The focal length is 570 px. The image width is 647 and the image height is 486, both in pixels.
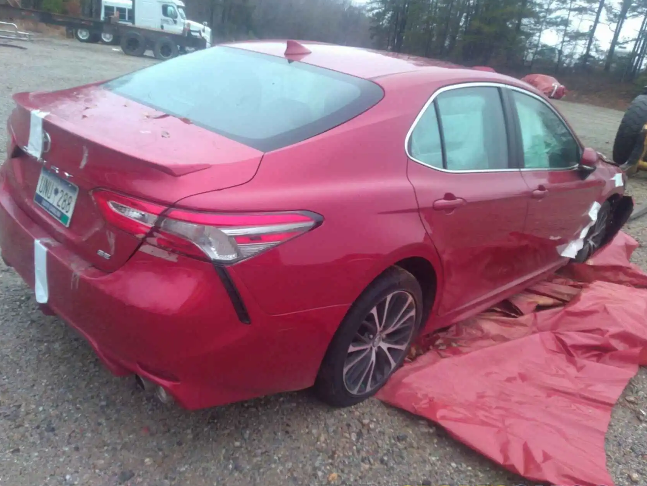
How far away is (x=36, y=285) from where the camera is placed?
2369 millimetres

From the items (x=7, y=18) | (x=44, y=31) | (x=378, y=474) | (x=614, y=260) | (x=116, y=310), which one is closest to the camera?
(x=116, y=310)

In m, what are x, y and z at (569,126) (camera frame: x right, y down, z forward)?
(1.74, -0.82, 4.08)

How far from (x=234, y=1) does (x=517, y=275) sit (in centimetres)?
5387

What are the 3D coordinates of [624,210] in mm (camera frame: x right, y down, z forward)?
(2642, -282, 5066)

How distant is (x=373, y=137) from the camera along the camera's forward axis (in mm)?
2425

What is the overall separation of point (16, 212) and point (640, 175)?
968cm

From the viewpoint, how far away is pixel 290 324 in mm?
2138

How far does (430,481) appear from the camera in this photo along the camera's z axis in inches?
95.8

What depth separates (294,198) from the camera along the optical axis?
207 cm

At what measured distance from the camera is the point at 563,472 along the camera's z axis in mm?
2424

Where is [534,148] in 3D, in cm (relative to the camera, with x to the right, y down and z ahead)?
(130, -58, 355)

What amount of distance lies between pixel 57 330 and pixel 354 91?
1.95 m

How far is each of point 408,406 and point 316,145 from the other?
1362mm

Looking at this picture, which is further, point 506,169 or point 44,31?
point 44,31

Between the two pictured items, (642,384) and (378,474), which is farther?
(642,384)

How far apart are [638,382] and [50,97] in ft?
11.6

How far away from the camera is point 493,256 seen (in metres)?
3.22

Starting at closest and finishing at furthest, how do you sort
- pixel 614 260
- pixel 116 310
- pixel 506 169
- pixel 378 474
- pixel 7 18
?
pixel 116 310
pixel 378 474
pixel 506 169
pixel 614 260
pixel 7 18

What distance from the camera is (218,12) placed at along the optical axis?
52656 mm

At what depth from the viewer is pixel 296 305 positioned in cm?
212

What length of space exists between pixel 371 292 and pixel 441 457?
32.6 inches

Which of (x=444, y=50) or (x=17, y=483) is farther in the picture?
(x=444, y=50)
